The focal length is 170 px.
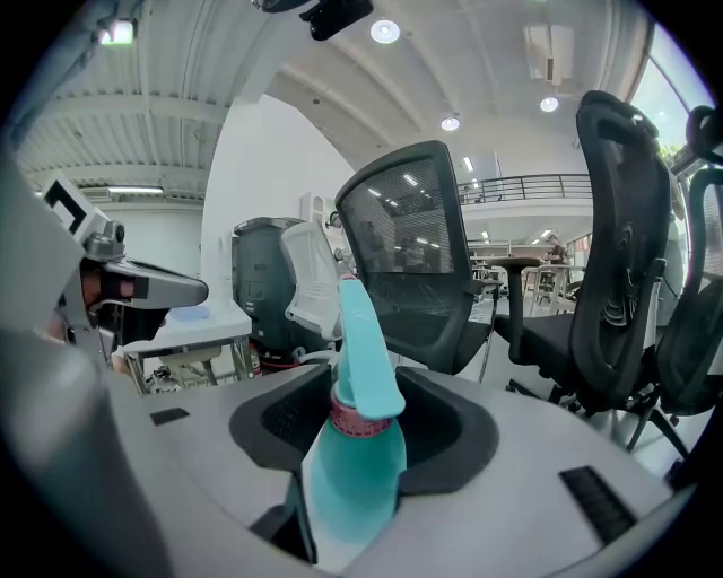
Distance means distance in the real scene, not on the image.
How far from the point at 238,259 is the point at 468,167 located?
21.993 ft

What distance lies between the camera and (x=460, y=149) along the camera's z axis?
4.186 metres

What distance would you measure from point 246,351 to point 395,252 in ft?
2.253

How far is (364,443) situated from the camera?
64 millimetres

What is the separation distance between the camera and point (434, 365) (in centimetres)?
41.3

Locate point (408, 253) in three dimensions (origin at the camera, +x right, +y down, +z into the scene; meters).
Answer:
(0.138, -0.098, 0.506)

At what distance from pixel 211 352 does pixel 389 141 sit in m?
7.218

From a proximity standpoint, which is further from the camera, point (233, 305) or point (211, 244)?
point (211, 244)

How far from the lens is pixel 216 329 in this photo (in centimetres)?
47.7

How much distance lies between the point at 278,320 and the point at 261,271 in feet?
1.124

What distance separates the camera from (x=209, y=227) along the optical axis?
1.198 m

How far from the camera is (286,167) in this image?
7.081ft

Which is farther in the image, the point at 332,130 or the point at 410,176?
the point at 332,130

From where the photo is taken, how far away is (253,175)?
1.626 m

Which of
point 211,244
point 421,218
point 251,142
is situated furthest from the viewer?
point 251,142

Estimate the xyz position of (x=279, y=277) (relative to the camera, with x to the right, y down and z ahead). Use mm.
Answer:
(-545, -56, 1054)

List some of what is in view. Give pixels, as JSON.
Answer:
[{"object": "spray bottle", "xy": [351, 474]}]

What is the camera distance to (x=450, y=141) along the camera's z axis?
13.665 ft
